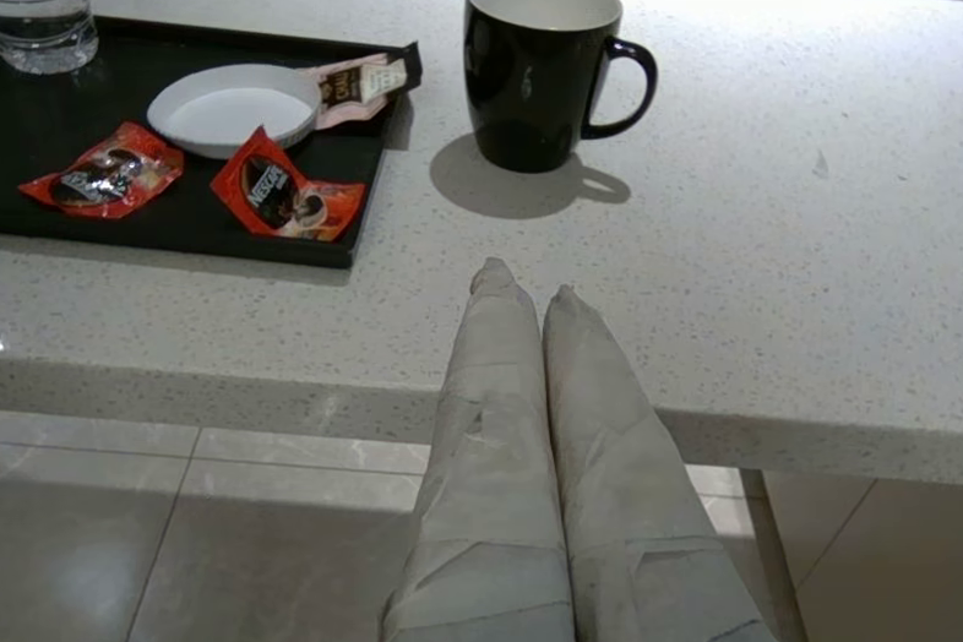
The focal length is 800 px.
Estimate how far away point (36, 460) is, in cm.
126.9
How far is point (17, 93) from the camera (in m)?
0.452
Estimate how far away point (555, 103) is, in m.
0.424
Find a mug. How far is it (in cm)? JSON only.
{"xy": [542, 44], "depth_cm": 39.7}
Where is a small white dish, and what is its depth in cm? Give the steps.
Location: (226, 99)
Opposite edges: (152, 127), (318, 94)
Size in the image = √((318 - 152)² + (127 - 94)²) = 169 px
Physical size ≈ 9.6 cm
Depth = focal length × physical size / size in the image = 800 × 9.6 / 169 = 45.4 cm
